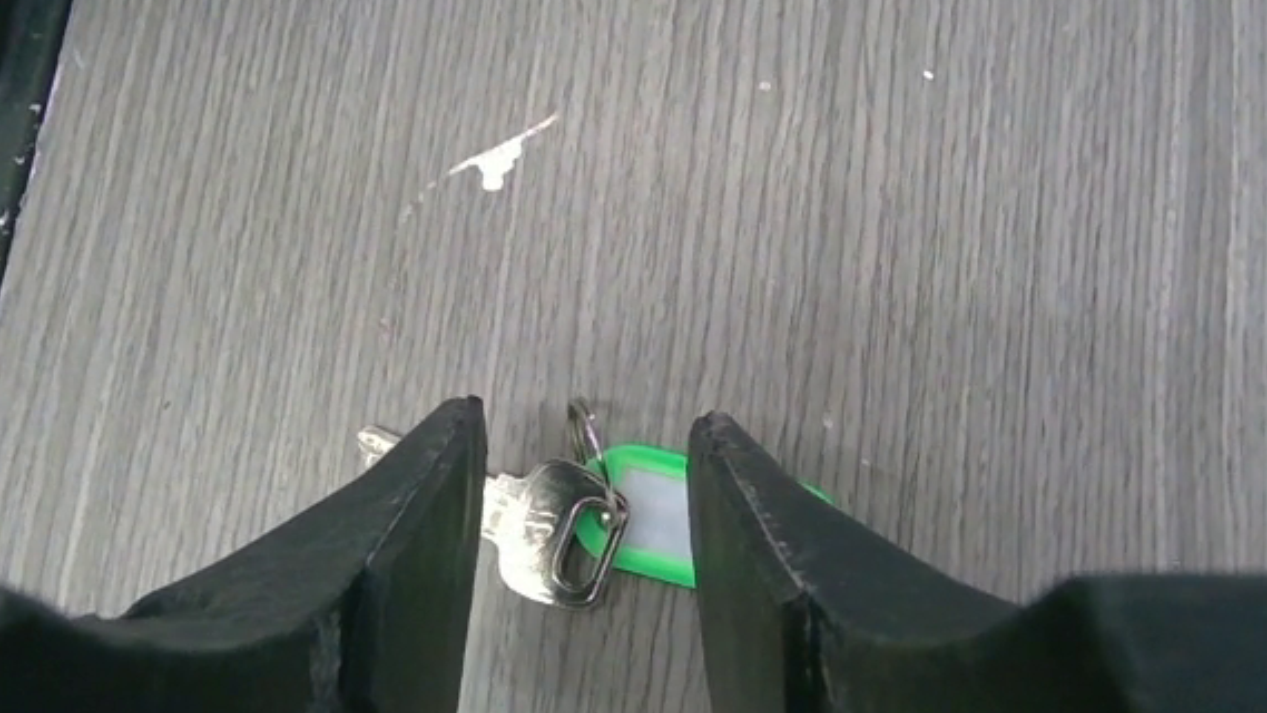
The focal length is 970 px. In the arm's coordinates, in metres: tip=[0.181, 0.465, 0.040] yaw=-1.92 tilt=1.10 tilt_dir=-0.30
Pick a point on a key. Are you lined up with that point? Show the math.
Key: at (542, 529)
Spot straight below the gripper: (594, 445)
Gap right in the picture ≈ -0.009 m
Gap up in the picture ≈ -0.015 m
Picture right, in the arm's axes = (cos(yaw), sin(yaw)) = (cos(-1.92), sin(-1.92)) = (-0.342, -0.940)
Picture up, in the arm's axes = (-sin(yaw), cos(yaw)) = (0.940, -0.342)
Move = gap right × picture right + gap up × picture up = -0.009 × (-0.342, -0.940) + (-0.015) × (0.940, -0.342) = (-0.011, 0.014) m
Goal = tip + move = (0.181, 0.465) + (-0.011, 0.014) = (0.170, 0.479) m
Length of the move = √((-0.011)² + 0.014²) = 0.018 m
Lined up (within 0.02 m)? 0.018 < 0.02, so yes
